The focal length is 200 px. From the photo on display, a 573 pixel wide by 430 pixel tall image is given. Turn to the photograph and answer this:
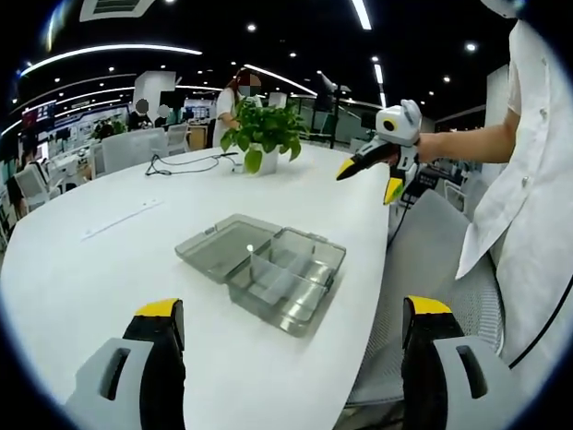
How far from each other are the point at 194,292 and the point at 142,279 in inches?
3.93

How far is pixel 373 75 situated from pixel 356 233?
5.043m

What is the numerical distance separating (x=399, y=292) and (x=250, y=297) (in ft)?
0.785

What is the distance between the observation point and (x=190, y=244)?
29.8 centimetres

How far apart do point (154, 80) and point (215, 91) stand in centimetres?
195.6

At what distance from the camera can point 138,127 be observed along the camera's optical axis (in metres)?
2.645

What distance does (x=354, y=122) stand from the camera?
4595 mm

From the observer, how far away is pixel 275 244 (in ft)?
1.072

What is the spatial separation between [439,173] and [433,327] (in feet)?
10.039

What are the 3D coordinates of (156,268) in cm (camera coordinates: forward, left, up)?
(26.8, 22.1, -8.9)

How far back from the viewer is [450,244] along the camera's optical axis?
230mm

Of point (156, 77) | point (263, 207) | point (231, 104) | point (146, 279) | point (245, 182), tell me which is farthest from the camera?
point (156, 77)

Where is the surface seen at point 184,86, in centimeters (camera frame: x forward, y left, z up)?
(422.5, 305.3, 379.2)

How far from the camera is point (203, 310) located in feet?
0.724

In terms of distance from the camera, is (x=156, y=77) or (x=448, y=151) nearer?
(x=448, y=151)

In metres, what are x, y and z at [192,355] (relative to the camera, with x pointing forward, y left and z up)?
(0.160, 0.109, -0.160)

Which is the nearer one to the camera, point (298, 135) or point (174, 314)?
point (174, 314)

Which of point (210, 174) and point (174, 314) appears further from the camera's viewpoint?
point (210, 174)

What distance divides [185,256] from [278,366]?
20.5 cm

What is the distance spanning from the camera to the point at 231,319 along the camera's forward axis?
0.217m

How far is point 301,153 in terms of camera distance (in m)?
1.349

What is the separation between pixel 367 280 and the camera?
0.305 metres

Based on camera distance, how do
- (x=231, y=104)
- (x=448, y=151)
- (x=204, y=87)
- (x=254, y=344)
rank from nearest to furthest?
1. (x=254, y=344)
2. (x=448, y=151)
3. (x=231, y=104)
4. (x=204, y=87)
